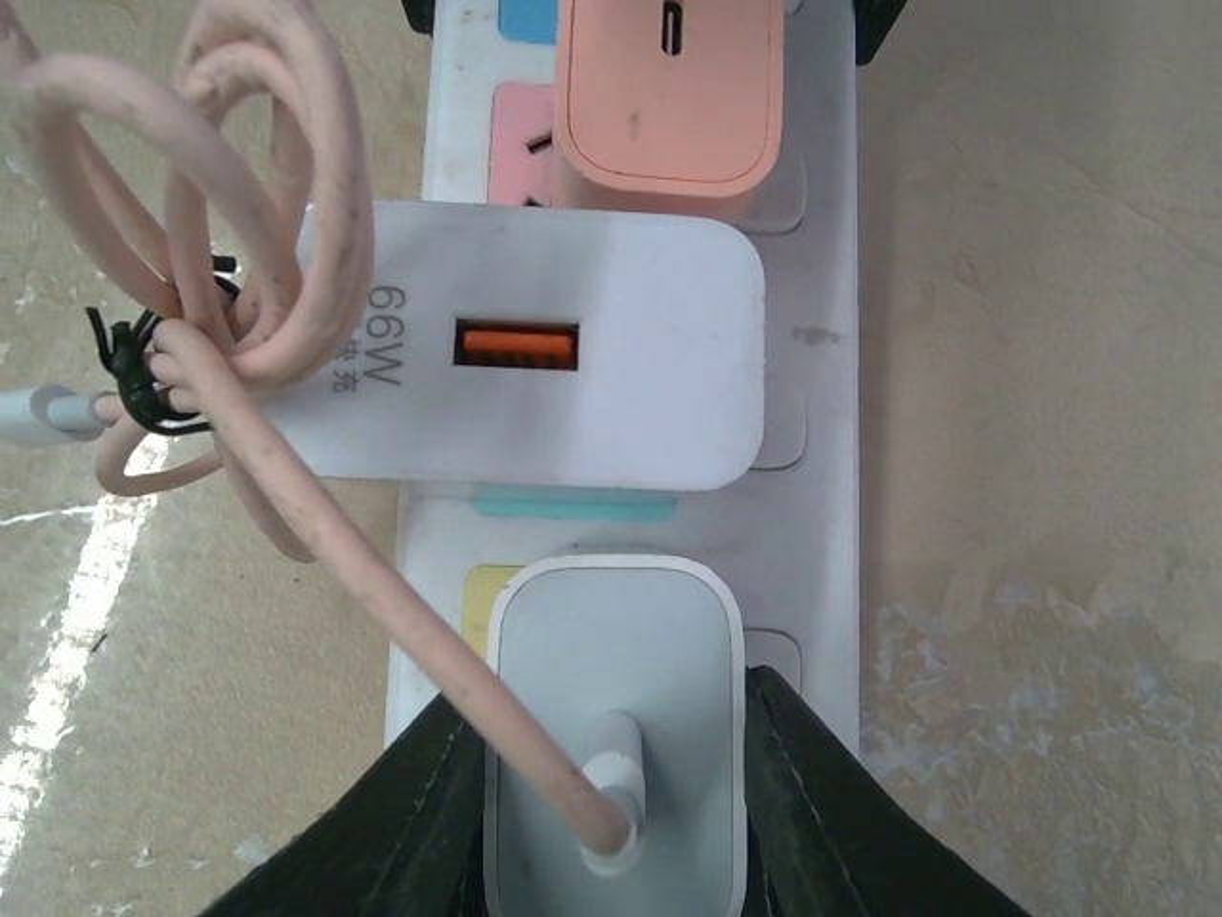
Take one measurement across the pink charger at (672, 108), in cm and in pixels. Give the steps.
Physical span ≈ 2.7 cm
Edge pixels: (555, 106), (781, 111)
Apparent span = sqrt((781 - 555)^2 + (111 - 106)^2) = 226 px
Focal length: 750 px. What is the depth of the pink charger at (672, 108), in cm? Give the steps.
Depth = focal length * physical span / apparent span = 750 * 2.7 / 226 = 9.0 cm
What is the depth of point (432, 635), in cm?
6.4
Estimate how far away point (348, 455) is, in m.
0.08
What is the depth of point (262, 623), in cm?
15.3
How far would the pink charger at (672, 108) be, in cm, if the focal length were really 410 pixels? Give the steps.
Depth = focal length * physical span / apparent span = 410 * 2.7 / 226 = 4.9 cm
